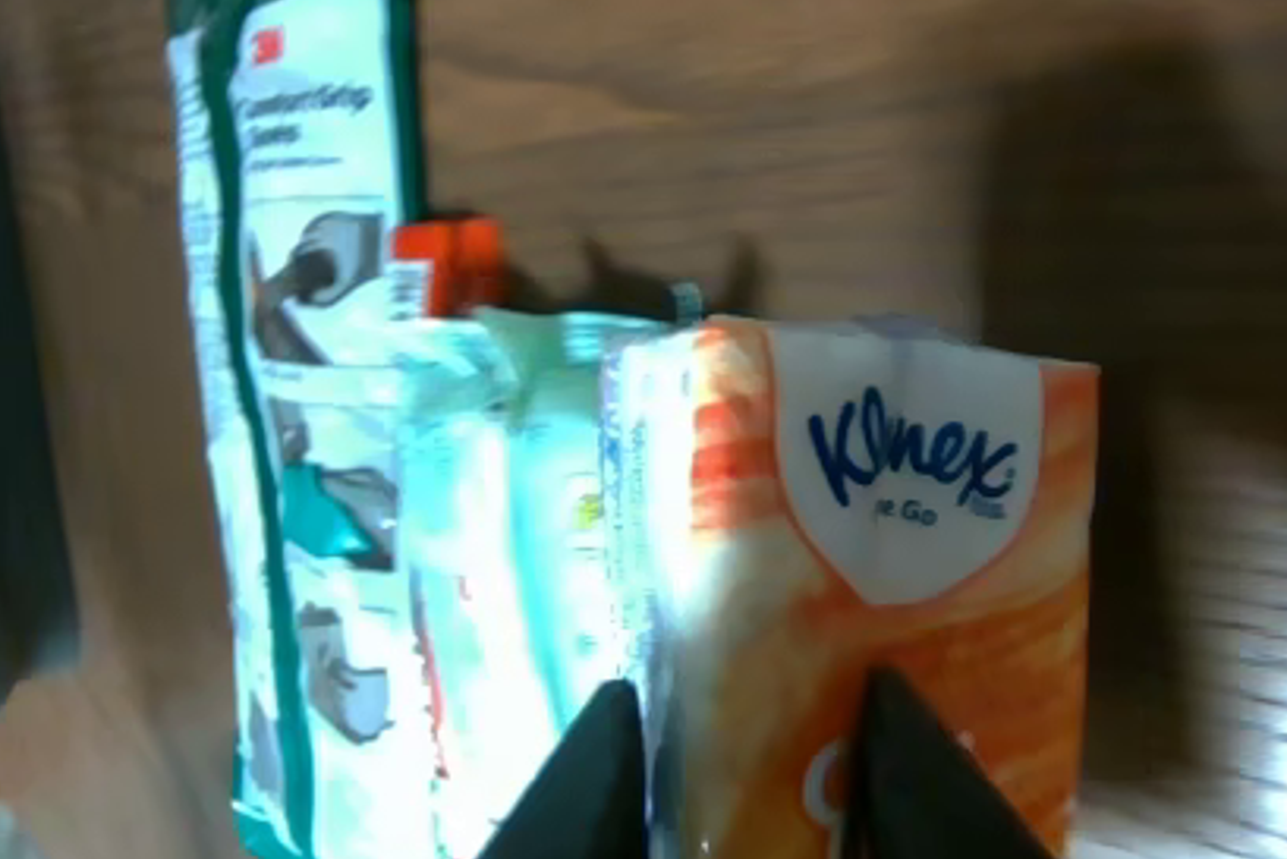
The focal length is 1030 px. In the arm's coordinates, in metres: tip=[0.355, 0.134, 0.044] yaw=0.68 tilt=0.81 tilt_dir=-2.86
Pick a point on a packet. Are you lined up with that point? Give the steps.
Packet: at (851, 467)
Where the gripper would land, going straight down: (1021, 608)
Error right in the image ≈ 0.011 m (measured in the arm's xy plane; from this camera angle, the point appears left of the landing spot)
Error up in the image ≈ 0.030 m
Image right, in the arm's axes = (cos(yaw), sin(yaw)) = (cos(0.68), sin(0.68)) = (0.778, 0.629)
Image up, in the arm's axes = (-sin(yaw), cos(yaw)) = (-0.629, 0.778)
Move = error right × image right + error up × image up = 0.011 × (0.778, 0.629) + 0.030 × (-0.629, 0.778) = (-0.010, 0.030) m
New position = tip + move = (0.355, 0.134) + (-0.010, 0.030) = (0.345, 0.164) m
Length of the move = √((-0.010)² + 0.030²) = 0.032 m
Lined up (within 0.02 m)? 0.032 ≥ 0.02, so no
